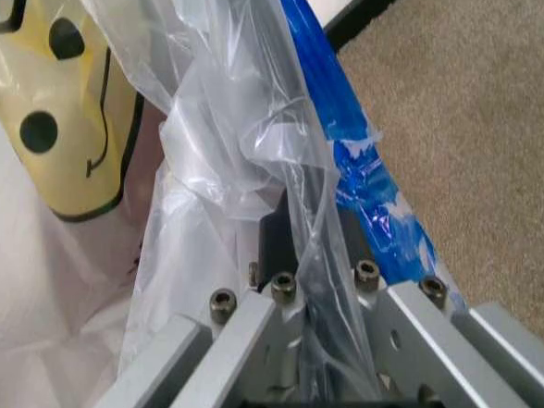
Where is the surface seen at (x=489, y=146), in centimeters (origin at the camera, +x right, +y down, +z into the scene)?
(27.1, -5.3, 37.2)

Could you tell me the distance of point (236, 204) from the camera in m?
0.12

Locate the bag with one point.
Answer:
(224,106)

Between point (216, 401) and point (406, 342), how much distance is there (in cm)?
4.8

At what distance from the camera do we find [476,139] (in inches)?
15.02

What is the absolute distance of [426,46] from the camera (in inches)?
17.47

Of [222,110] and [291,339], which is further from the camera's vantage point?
[222,110]

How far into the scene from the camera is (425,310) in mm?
74

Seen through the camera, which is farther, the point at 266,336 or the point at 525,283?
the point at 525,283

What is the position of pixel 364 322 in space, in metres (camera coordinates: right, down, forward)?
(0.027, 0.026, 0.090)

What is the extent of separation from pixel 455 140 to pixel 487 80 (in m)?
0.07

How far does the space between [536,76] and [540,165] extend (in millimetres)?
88

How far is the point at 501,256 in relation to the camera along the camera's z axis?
33.5 centimetres

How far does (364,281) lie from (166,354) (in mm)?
58

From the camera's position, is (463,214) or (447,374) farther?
(463,214)

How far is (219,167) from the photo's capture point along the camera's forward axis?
0.414ft

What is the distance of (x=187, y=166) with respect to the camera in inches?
5.08

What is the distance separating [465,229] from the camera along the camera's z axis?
1.183 ft
